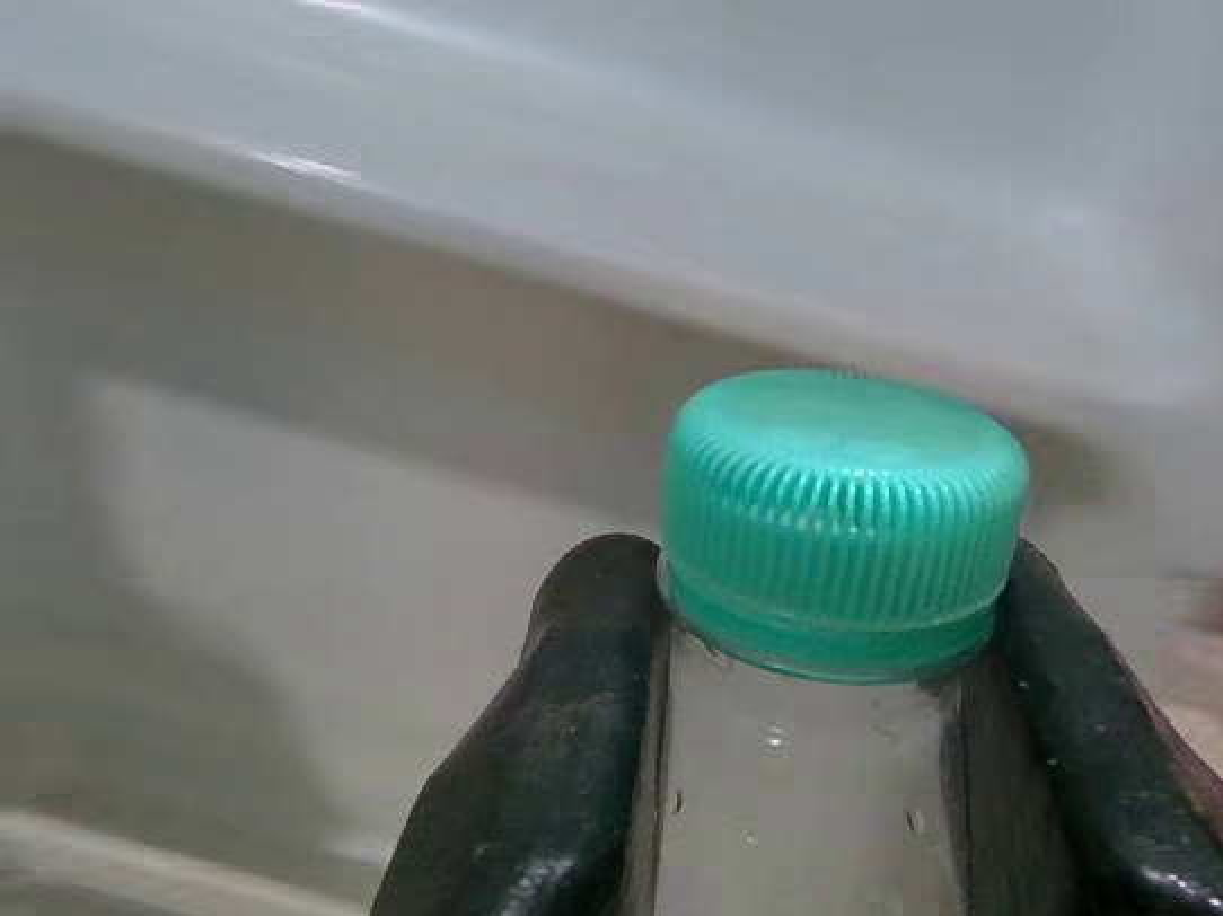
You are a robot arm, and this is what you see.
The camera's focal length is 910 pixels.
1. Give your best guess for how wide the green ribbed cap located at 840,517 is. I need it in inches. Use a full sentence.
A grasp on the green ribbed cap located at 840,517 requires a jaw opening of about 1.2 inches.
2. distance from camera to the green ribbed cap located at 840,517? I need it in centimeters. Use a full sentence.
The distance from the camera to the green ribbed cap located at 840,517 is 6.7 centimeters.
